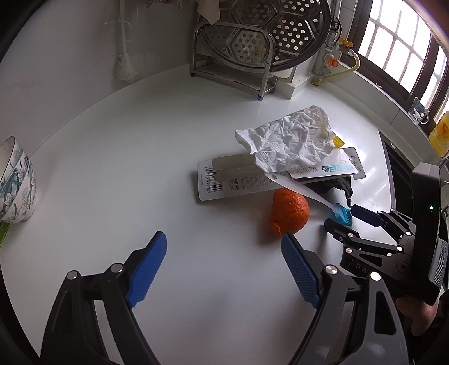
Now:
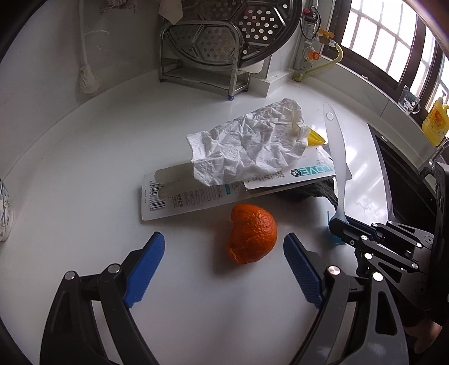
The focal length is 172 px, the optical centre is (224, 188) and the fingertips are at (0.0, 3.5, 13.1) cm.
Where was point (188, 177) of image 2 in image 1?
[246, 165]
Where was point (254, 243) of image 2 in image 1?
[294, 218]
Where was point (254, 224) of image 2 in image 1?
[294, 203]
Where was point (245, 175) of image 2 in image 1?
[291, 166]
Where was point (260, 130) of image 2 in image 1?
[297, 132]
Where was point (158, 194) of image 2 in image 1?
[214, 178]
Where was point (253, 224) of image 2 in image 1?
[294, 203]
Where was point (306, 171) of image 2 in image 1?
[332, 168]
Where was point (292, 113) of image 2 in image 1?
[320, 119]
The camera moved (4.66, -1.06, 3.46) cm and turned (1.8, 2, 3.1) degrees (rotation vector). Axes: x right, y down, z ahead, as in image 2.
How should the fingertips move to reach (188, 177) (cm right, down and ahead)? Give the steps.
Match in image 1: (246, 165)
Lens distortion: small
Without the rotation = (246, 165) rotated by (-1.8, -2, -3.1) degrees = (239, 170)
Parallax in x = 239 − 188 = 51 px
Pixels from centre = 239 − 224 = 15 px
Depth = (focal length × move right − pixels from centre × move ahead) / parallax = (172 × 4.66 − 15 × 3.46) / 51 = (801.52 − 51.9) / 51 = 749.62 / 51 = 14.7 cm
Right of the camera = (x − centre x) × depth / focal length = (188 − 224) × 14.7 / 172 = -3.1 cm
Down from the camera = (y − centre y) × depth / focal length = (177 − 188) × 14.7 / 172 = -0.9 cm
From the fingertips = (right, down, depth) − fingertips = (-3.1, -0.9, 14.7) − (0.0, 3.5, 13.1) = (-3.1, -4.4, 1.6) cm
Would closing now pinch that exact spot? no
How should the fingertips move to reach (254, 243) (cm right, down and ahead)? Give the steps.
Match in image 1: (294, 218)
Lens distortion: too large to triangulate
Estimated depth ≈ 12.2 cm
Right of the camera ≈ 2.2 cm
Down from the camera ≈ 4.1 cm
From the fingertips = (right, down, depth) − fingertips = (2.2, 4.1, 12.2) − (0.0, 3.5, 13.1) = (2.2, 0.6, -0.9) cm
Would closing now pinch that exact spot? maybe
